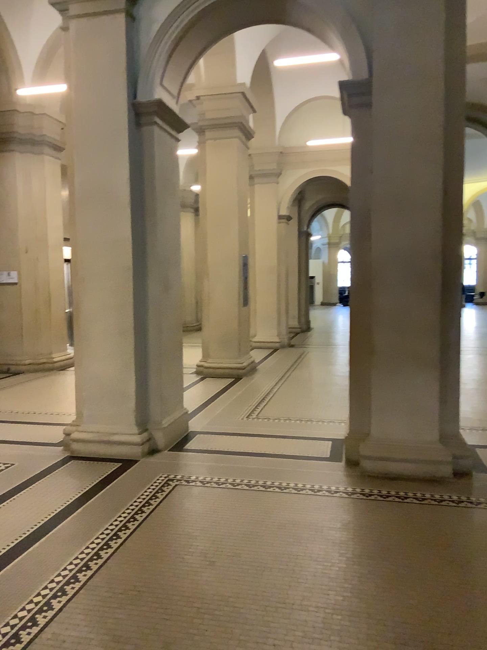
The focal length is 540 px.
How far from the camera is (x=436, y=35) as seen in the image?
413cm

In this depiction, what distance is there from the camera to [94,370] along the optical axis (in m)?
4.98

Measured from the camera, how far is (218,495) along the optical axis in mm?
3924

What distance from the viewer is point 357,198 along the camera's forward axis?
4402 millimetres

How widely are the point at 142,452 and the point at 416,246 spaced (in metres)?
2.95

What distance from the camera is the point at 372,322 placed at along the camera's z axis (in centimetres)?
449

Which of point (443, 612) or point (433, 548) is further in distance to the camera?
point (433, 548)

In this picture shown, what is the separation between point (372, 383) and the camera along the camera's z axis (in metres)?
4.51

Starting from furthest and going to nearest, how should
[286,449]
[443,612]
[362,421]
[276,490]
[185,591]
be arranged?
[286,449]
[362,421]
[276,490]
[185,591]
[443,612]

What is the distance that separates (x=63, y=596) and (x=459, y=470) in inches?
120

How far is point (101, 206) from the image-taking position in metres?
4.88

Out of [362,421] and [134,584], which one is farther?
[362,421]

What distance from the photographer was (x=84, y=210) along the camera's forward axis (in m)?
4.90

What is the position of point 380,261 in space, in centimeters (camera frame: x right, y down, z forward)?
(113, -46, 440)

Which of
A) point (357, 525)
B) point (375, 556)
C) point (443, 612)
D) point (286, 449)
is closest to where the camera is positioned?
point (443, 612)

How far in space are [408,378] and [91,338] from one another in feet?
9.19

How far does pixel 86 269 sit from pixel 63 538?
96.0 inches

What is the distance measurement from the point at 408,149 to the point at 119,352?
303 centimetres

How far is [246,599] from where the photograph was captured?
2.66 m

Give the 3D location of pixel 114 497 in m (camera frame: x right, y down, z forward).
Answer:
(-0.92, 1.29, 3.88)

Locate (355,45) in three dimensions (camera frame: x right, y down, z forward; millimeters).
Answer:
(915, -2207, 4371)

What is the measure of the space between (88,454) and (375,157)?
3.53m

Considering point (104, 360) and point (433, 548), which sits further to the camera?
point (104, 360)
